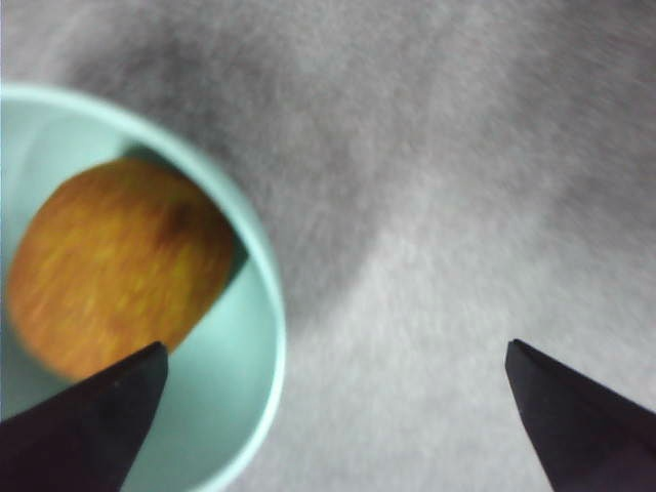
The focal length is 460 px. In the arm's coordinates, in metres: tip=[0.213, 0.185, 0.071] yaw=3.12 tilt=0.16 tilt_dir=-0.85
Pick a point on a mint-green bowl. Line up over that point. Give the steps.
Mint-green bowl: at (221, 392)
Going straight down, the gripper lands at: (352, 290)
Gap right in the image ≈ -0.043 m
Gap up in the image ≈ -0.031 m
Image right, in the arm's axes = (cos(yaw), sin(yaw)) = (cos(3.12), sin(3.12)) = (-1.000, 0.022)
Image up, in the arm's axes = (-sin(yaw), cos(yaw)) = (-0.022, -1.000)
Move = gap right × image right + gap up × image up = -0.043 × (-1.000, 0.022) + (-0.031) × (-0.022, -1.000) = (0.044, 0.030) m
New position = tip + move = (0.213, 0.185) + (0.044, 0.030) = (0.257, 0.215) m
Length of the move = √(0.044² + 0.030²) = 0.053 m
Already lined up (within 0.02 m)? 0.053 ≥ 0.02, so no
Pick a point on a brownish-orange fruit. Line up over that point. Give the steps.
Brownish-orange fruit: at (124, 256)
Going straight down, the gripper lands at: (352, 290)
Gap right in the image ≈ -0.059 m
Gap up in the image ≈ 0.025 m
Image right, in the arm's axes = (cos(yaw), sin(yaw)) = (cos(3.12), sin(3.12)) = (-1.000, 0.022)
Image up, in the arm's axes = (-sin(yaw), cos(yaw)) = (-0.022, -1.000)
Move = gap right × image right + gap up × image up = -0.059 × (-1.000, 0.022) + 0.025 × (-0.022, -1.000) = (0.058, -0.026) m
New position = tip + move = (0.213, 0.185) + (0.058, -0.026) = (0.271, 0.159) m
Length of the move = √(0.058² + (-0.026)²) = 0.064 m
Already lined up (within 0.02 m)? 0.064 ≥ 0.02, so no
